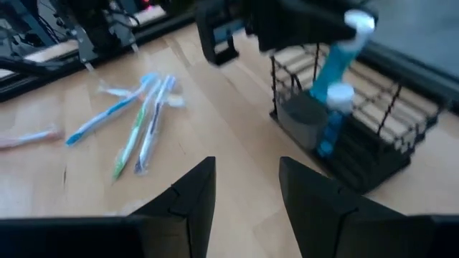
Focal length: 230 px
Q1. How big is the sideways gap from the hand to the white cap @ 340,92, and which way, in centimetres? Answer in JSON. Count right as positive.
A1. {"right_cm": 8.9}

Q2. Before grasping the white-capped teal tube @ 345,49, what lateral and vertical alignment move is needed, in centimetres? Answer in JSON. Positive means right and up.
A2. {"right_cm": 8.2, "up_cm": 4.9}

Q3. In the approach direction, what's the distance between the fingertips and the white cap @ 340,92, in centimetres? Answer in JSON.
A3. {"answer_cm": 10.9}

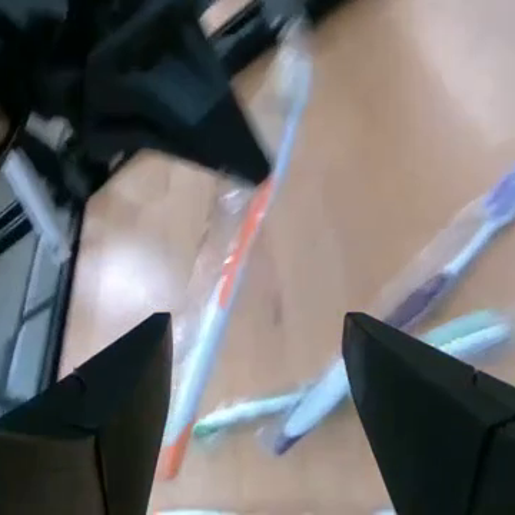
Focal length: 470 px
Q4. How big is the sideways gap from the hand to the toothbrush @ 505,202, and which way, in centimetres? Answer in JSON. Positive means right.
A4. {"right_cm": 12.8}

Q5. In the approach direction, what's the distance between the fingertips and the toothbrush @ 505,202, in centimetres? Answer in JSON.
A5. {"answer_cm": 12.2}

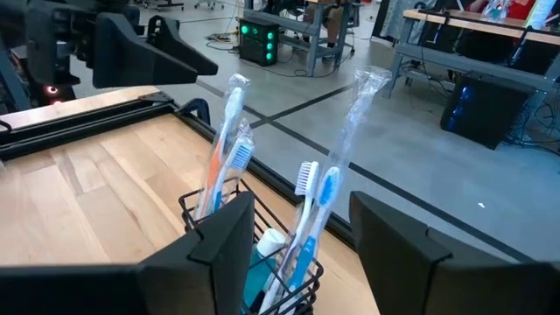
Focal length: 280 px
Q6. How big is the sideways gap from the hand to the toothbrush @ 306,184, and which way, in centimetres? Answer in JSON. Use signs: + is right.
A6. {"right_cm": 1.3}

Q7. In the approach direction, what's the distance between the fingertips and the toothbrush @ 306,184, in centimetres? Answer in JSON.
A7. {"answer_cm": 12.4}

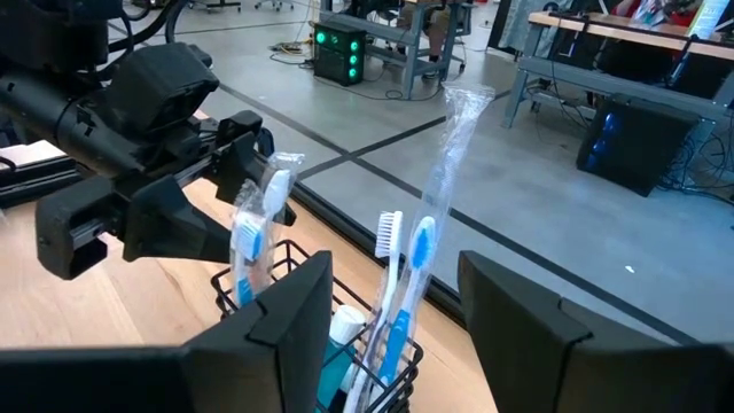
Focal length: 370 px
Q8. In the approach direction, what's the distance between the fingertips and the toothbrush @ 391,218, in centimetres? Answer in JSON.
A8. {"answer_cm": 13.6}

